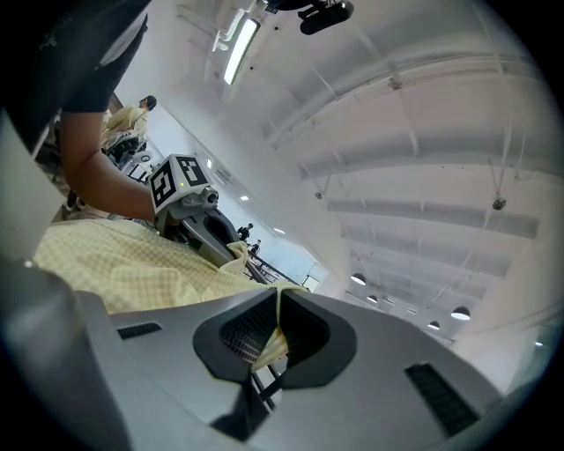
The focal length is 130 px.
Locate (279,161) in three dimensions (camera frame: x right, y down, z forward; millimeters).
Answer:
(-76, -1714, 3499)

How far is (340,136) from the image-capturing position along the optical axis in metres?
2.172

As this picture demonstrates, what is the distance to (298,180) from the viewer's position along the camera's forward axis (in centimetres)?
386.2

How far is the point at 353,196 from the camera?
3.435 metres

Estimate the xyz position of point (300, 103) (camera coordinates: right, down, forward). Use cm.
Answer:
(32.1, -209.0, 184.4)

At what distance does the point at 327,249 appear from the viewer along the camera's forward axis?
16.513 feet

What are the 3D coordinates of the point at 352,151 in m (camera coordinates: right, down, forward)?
(1.408, -1.428, 2.294)

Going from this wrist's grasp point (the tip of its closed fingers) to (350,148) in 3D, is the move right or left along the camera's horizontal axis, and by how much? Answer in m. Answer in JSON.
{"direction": "right", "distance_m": 1.352}

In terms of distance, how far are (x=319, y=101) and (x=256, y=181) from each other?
92.61 inches

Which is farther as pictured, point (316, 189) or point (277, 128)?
point (316, 189)

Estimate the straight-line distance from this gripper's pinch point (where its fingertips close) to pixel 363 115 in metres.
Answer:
2.663

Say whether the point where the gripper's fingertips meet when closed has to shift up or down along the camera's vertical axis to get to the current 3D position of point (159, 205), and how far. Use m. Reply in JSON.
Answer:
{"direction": "up", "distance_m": 0.079}

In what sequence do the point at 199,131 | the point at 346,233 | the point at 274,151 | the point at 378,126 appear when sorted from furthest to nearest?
the point at 346,233 > the point at 274,151 > the point at 199,131 > the point at 378,126

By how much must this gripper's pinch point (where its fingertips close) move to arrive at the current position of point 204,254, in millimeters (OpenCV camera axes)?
(-109, -7, 71)

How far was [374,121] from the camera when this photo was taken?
156.3 cm

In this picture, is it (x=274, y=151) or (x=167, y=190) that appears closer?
(x=167, y=190)

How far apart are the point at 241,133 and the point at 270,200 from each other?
1935 millimetres

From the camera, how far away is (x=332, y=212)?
4.445 m

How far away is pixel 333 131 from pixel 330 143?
0.928 feet

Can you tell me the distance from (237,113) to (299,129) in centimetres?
176.4

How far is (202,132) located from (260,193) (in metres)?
2.153

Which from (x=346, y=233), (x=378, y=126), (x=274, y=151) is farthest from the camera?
(x=346, y=233)

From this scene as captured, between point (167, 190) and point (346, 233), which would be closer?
point (167, 190)

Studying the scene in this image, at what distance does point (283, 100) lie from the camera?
6.444 ft

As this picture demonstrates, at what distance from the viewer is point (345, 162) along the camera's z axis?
2634mm

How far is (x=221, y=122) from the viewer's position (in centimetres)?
263.1

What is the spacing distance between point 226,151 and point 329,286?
6.424m
